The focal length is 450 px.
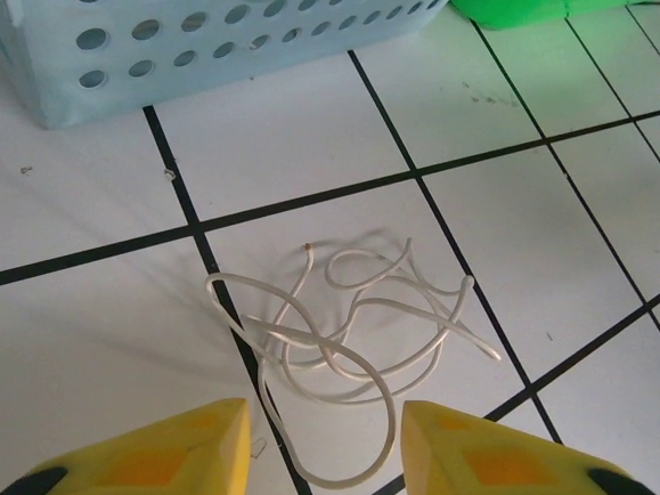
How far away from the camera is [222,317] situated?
0.138 m

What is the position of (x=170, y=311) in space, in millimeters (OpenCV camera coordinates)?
(-48, 19, 133)

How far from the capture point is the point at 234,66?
0.162 m

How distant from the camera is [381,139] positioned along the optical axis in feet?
0.647

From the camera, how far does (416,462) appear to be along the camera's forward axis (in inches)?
3.27

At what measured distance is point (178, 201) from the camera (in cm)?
14.7

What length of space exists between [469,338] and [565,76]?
0.206m

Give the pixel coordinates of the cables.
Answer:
(349,347)

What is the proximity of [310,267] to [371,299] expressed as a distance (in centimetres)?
2.5

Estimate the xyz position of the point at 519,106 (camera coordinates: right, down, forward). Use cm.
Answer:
(10.4, -7.8, 25.2)

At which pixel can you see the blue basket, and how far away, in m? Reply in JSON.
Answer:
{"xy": [184, 33], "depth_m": 0.129}

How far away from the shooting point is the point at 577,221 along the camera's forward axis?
233 millimetres

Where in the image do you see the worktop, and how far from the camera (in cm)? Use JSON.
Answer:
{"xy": [526, 244], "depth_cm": 21.0}

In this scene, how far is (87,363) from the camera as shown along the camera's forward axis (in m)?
0.118

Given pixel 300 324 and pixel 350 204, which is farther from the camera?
pixel 350 204

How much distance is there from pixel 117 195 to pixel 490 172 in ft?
0.543

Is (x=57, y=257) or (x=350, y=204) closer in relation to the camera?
(x=57, y=257)

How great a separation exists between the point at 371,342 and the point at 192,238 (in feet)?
0.229

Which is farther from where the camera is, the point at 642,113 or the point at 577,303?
the point at 642,113

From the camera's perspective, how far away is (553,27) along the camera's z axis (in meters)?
0.305
